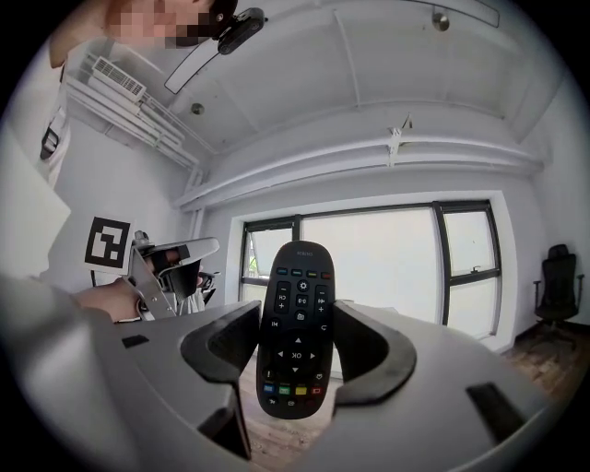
The camera is separated from the point at (380, 120) by 1.22 metres.
Looking through the camera, the point at (377, 115) is about 1.24 metres away.
The point at (254, 195) has a depth from the camera of 1.81 metres.
Relative to the camera, the point at (251, 283) sits at a depth of 1.88 metres.
Between the point at (229, 187) and the point at (382, 139), the one that comes first in depth is the point at (382, 139).
The Euclidean distance from the point at (229, 187) to the point at (251, 283) measures 1.33 metres.
From the lens, the point at (297, 221) is about 1.77 metres away.
